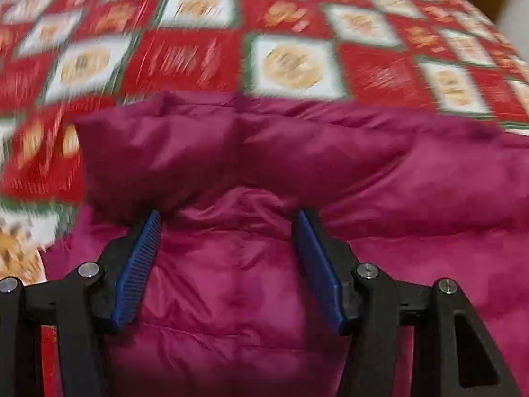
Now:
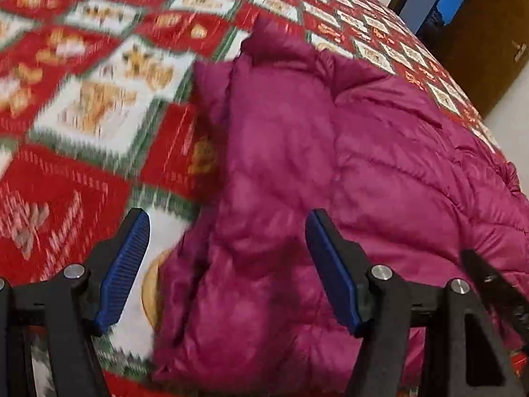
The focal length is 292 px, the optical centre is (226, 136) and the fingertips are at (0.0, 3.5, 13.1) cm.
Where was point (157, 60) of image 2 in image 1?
[24, 236]
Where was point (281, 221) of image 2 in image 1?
out of view
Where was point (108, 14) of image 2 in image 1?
out of view
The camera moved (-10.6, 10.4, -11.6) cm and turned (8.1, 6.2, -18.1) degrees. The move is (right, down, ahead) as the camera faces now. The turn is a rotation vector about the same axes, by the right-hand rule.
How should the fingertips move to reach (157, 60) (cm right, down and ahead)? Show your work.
Match in image 1: (24, 236)
Lens distortion: too large to triangulate
Depth by eye ≈ 24.2 cm
Right of the camera ≈ -6.0 cm
Down from the camera ≈ -6.6 cm
From the fingertips = (right, down, depth) − fingertips = (-6.0, -6.6, 24.2) − (0.0, 3.5, 13.1) = (-6.0, -10.1, 11.1) cm
Would closing now pinch that exact spot? no
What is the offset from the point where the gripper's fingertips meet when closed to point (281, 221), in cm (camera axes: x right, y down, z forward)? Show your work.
Match in image 1: out of view, so can't triangulate
Depth by eye ≈ 12.1 cm
Right of the camera ≈ 2.4 cm
Down from the camera ≈ 3.7 cm
From the fingertips = (right, down, depth) − fingertips = (2.4, 3.7, 12.1) − (0.0, 3.5, 13.1) = (2.4, 0.2, -1.0) cm
Would closing now pinch that exact spot? maybe
